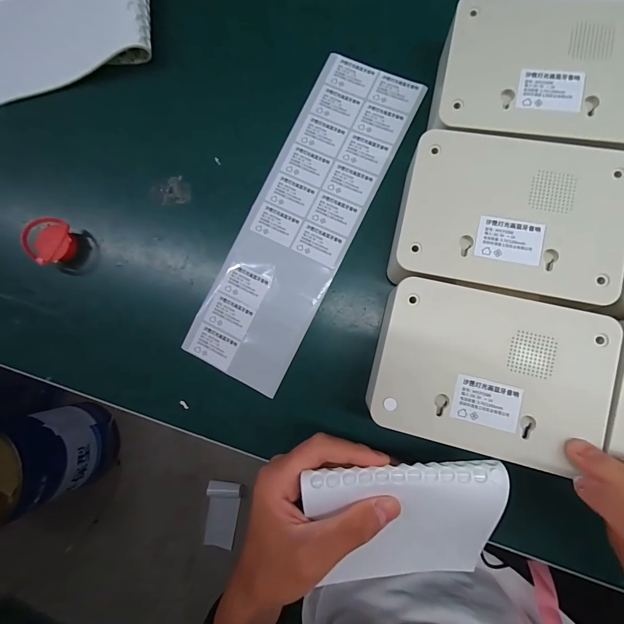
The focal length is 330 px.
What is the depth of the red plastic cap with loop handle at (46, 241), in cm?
31.0
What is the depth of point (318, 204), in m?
0.290
